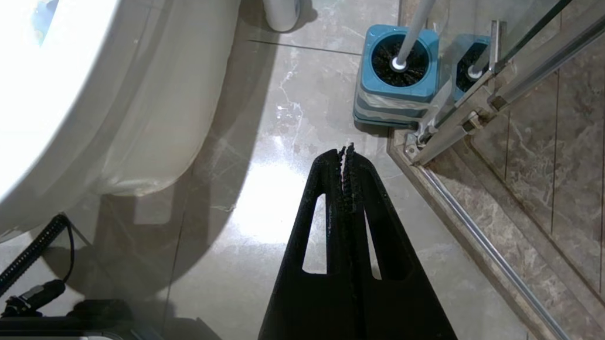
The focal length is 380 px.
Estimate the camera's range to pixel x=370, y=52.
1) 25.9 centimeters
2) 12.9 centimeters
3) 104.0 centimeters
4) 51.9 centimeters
4
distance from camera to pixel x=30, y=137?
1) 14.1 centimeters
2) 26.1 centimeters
2
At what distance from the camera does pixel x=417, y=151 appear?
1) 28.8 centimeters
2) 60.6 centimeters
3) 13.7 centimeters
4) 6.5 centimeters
2
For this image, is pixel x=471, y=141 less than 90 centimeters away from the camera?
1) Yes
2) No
1
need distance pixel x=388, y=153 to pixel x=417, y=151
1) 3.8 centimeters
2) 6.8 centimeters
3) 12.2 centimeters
2
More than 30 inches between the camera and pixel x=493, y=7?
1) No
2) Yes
1
